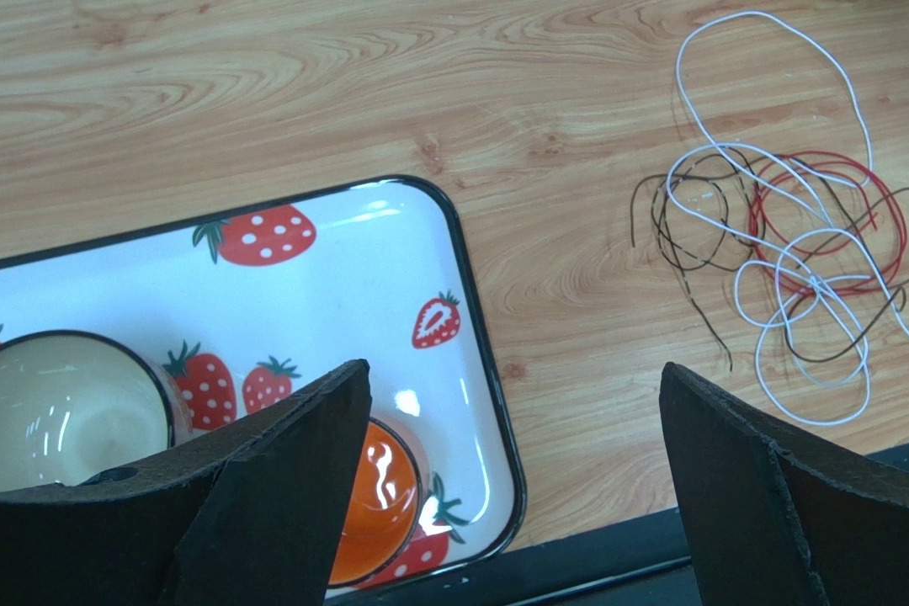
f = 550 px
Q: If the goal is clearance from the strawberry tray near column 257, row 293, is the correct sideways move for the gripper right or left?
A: Right.
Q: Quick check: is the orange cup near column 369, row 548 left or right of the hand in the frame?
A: Left.
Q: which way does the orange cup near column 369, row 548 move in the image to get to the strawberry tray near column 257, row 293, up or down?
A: Up.
